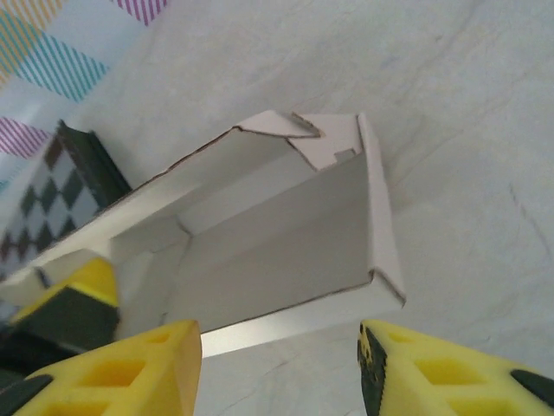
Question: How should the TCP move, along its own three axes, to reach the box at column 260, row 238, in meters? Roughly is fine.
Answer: Move 0.01 m to the left, 0.07 m down and 0.16 m forward.

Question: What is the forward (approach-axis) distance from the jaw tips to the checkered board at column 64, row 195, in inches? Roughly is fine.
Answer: That'd be 12 in.

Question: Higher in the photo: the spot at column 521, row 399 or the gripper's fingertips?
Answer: In the photo, the gripper's fingertips appear higher than the spot at column 521, row 399.

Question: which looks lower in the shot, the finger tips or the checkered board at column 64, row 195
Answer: In the shot, the finger tips appear lower than the checkered board at column 64, row 195.

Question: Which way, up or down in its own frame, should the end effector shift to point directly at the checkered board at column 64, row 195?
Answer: Move down.

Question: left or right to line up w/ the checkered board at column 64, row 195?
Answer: Left!

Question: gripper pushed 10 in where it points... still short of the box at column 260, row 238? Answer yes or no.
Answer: no

